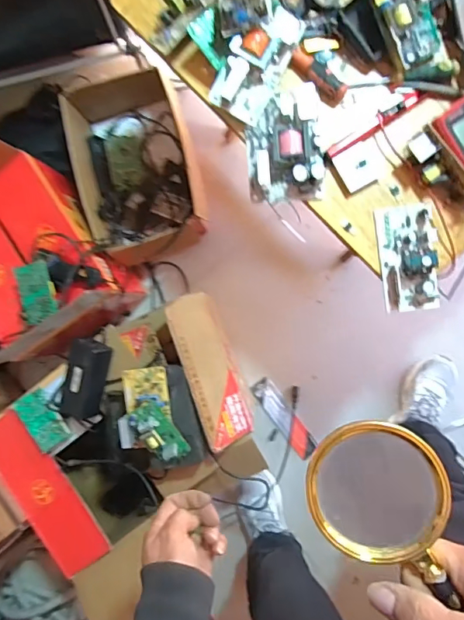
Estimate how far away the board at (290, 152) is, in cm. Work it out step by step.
Edge pixels: (285, 91), (285, 201)
Physical span: about 15.8 cm
Apparent span = 201 - 91 = 110 px
Focal length: about 470 px
Distance from the camera = focal length * physical span / apparent span = 470 * 15.8 / 110 = 67.5 cm
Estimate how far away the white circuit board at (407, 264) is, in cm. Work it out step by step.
Edge pixels: (403, 205), (416, 310)
Physical span: about 14.8 cm
Apparent span = sqrt((416 - 403)^2 + (310 - 205)^2) = 106 px
Distance from the camera = focal length * physical span / apparent span = 470 * 14.8 / 106 = 65.6 cm
